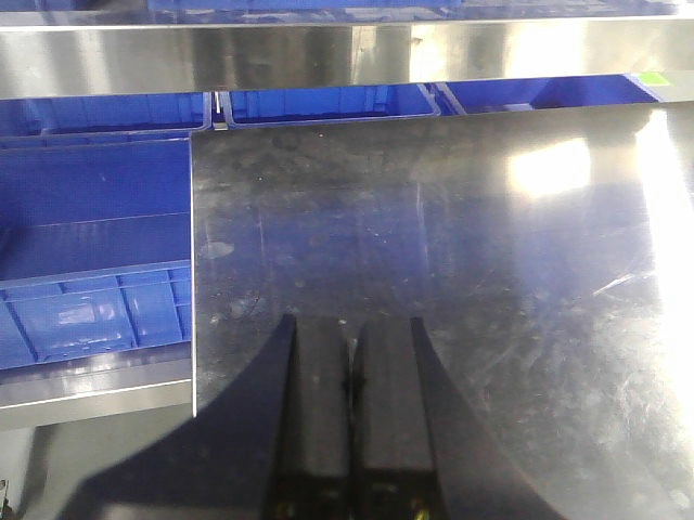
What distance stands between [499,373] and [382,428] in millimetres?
271

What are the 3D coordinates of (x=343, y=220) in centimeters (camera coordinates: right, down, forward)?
(0.7, -1.3, 42.6)

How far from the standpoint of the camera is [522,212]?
1.484ft

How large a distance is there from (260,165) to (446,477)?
41.5cm

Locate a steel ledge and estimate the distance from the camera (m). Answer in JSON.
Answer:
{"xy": [347, 54], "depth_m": 0.444}

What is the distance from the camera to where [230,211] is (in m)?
0.418

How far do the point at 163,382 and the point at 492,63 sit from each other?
605 mm

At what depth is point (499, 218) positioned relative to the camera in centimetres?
44.5

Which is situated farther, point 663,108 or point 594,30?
point 663,108

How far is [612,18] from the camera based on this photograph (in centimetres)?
48.0

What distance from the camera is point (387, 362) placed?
0.100m

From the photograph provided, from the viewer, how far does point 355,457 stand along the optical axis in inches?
3.33

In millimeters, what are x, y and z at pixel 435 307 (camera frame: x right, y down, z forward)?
(69, 48, 368)

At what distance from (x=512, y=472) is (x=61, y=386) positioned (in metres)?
0.810

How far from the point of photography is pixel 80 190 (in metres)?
0.924

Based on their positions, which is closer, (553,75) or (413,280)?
(413,280)

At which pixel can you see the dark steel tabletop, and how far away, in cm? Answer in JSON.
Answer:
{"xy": [455, 248], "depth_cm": 41.4}

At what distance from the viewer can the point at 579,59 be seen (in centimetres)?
50.5

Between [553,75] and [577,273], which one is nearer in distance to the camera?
[577,273]
